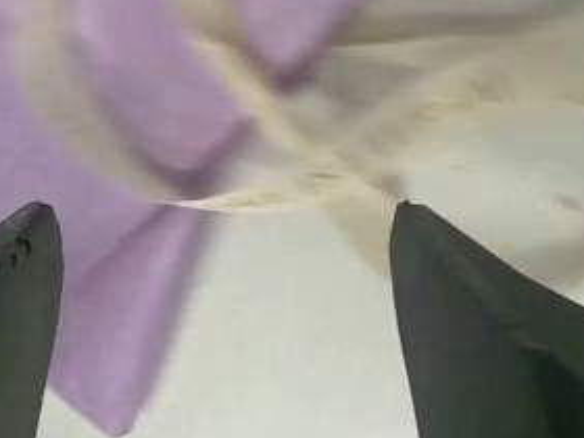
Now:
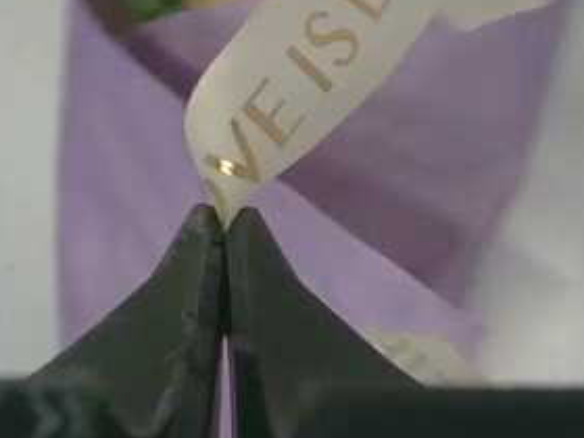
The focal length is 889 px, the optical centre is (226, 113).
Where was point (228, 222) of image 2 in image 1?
on the gripper
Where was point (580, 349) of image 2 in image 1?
out of view
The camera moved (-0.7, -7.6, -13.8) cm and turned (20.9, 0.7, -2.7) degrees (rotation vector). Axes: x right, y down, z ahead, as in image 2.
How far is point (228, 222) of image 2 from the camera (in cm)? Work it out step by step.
In image 1: it moves with the camera, so can't triangulate
Depth by eye ≈ 13.0 cm
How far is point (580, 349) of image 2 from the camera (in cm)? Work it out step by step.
In image 1: out of view, so can't triangulate
Depth by eye ≈ 37.5 cm
